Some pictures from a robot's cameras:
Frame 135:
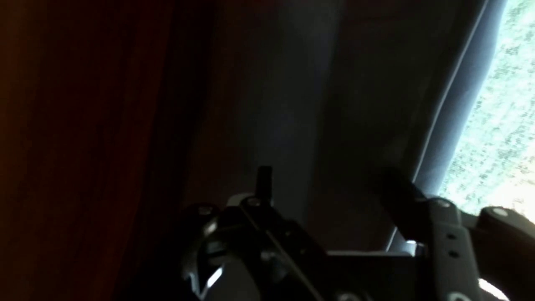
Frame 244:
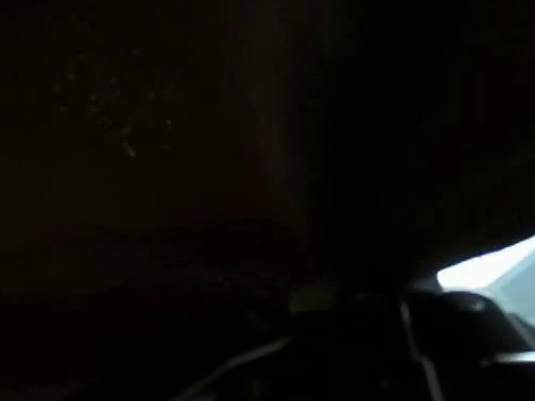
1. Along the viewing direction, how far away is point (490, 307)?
131 mm
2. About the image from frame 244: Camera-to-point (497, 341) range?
117 mm
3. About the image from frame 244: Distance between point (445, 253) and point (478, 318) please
15 mm
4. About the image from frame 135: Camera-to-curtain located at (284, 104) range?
173 mm
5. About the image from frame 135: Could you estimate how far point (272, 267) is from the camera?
102 mm
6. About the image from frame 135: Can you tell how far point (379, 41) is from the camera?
154 mm
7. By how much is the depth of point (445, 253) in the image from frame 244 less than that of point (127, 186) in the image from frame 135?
348 mm
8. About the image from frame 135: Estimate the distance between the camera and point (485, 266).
116 mm
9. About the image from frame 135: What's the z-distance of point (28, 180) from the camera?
399 mm
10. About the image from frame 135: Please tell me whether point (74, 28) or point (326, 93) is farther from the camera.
Point (74, 28)
